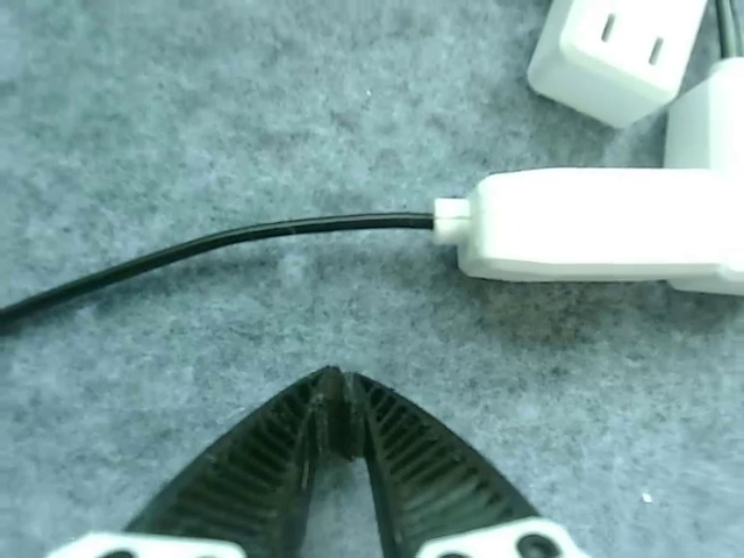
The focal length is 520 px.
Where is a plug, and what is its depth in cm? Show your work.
Pixel: (546, 223)
Edge pixels: (587, 280), (594, 169)
Apparent span = √((594 − 587)² + (280 − 169)²) = 111 px
True span ≈ 2.2 cm
Distance = focal length × true span ÷ apparent span = 520 × 2.2 ÷ 111 = 10.3 cm
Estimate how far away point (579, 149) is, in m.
0.13
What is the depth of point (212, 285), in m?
0.12
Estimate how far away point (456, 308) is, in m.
0.13
